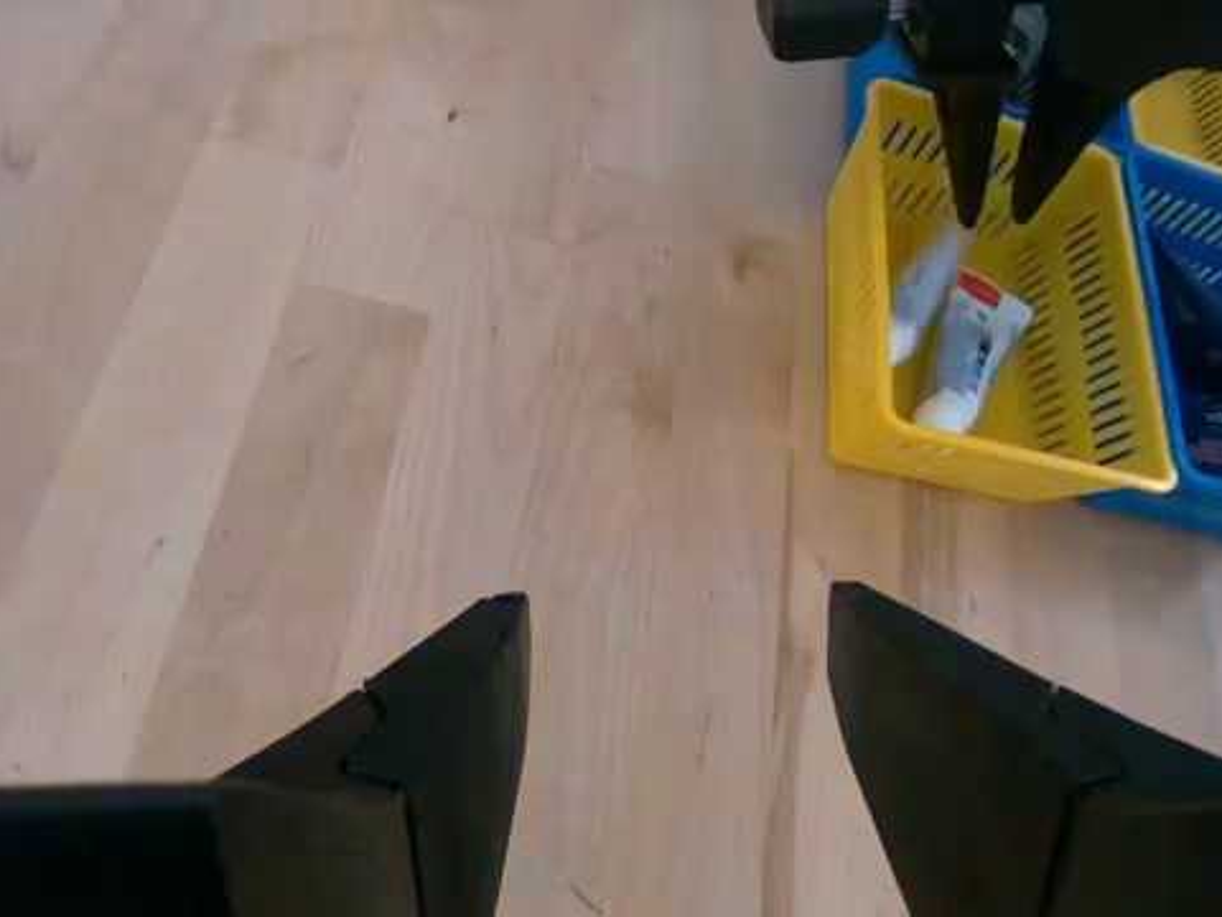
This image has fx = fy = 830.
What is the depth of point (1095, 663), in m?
0.309
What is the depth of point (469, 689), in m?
0.075
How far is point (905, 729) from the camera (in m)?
0.083
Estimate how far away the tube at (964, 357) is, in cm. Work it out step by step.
Physical span ≈ 2.5 cm
Edge pixels: (937, 344), (996, 373)
Span in the image = √((996 - 937)² + (373 - 344)²) = 66 px
Distance from the camera = focal length × physical span / span in the image = 830 × 2.5 / 66 = 31.4 cm
